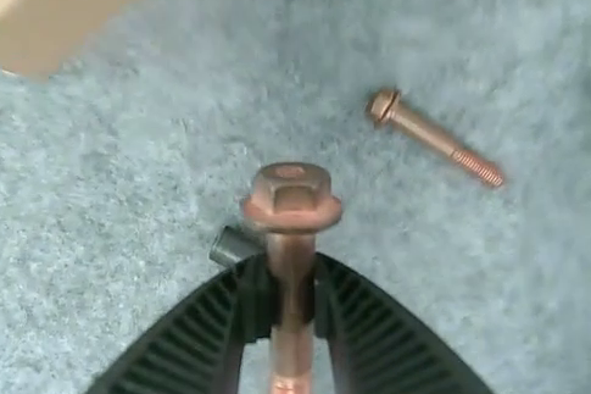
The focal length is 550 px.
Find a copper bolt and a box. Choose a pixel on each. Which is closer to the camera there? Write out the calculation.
Copper bolt: at (385, 106), depth ≈ 25.3 cm
Box: at (0, 17), depth ≈ 19.9 cm
Comparison: 19.9 < 25.3
Answer: box
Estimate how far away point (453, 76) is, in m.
0.268
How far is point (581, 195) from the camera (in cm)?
27.3
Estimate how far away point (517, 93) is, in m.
0.270
